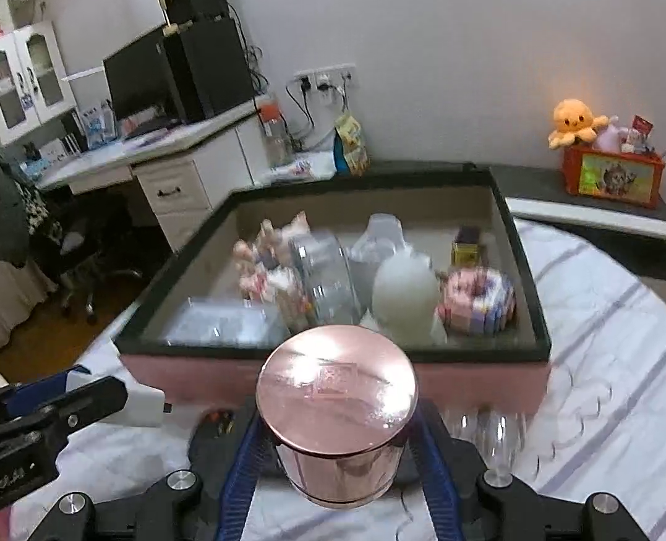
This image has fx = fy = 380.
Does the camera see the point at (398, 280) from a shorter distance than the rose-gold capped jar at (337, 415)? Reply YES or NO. NO.
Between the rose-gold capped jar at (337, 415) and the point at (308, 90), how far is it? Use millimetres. 1471 millimetres
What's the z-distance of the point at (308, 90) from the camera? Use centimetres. Roughly 136.3 centimetres.
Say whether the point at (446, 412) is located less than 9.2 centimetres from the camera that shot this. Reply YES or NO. NO.
